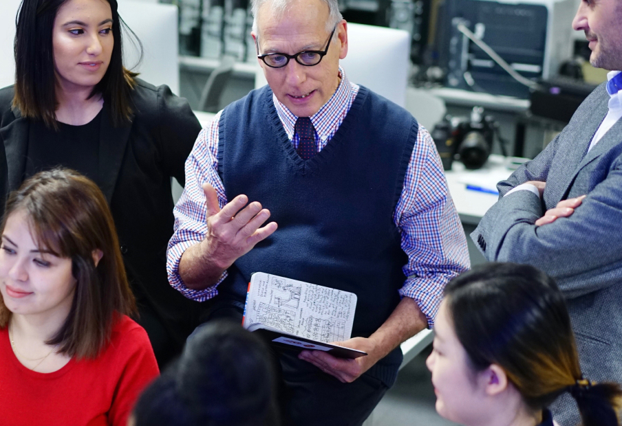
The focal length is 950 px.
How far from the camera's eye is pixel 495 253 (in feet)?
5.52

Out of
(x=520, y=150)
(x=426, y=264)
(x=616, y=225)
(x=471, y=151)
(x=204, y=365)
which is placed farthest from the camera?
(x=520, y=150)

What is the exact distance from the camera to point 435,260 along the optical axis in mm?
1843

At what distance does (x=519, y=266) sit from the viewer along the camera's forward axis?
1284mm

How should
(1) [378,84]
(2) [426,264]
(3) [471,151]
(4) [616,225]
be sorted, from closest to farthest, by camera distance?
(4) [616,225] → (2) [426,264] → (1) [378,84] → (3) [471,151]

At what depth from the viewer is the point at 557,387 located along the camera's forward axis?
4.12ft

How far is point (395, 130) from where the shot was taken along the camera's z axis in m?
1.82

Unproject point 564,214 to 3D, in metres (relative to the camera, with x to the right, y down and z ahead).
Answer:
(0.42, 0.00, 1.61)

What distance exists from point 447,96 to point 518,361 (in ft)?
13.0

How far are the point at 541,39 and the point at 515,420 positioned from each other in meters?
3.79

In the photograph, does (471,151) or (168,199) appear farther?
(471,151)

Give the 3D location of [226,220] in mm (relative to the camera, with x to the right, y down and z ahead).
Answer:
(-148, 13, 1649)

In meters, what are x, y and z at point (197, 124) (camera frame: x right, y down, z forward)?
(-0.25, -0.20, 2.11)

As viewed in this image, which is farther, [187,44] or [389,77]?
[187,44]

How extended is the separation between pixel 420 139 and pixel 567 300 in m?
0.41

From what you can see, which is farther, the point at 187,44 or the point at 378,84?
the point at 187,44

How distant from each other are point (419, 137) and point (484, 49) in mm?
3248

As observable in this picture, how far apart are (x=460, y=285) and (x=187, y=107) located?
40.4 inches

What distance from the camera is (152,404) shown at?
91 centimetres

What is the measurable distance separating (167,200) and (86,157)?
212 mm

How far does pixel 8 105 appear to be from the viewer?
2127 millimetres

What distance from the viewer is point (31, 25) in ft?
6.58

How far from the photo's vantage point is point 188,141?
2.09 metres
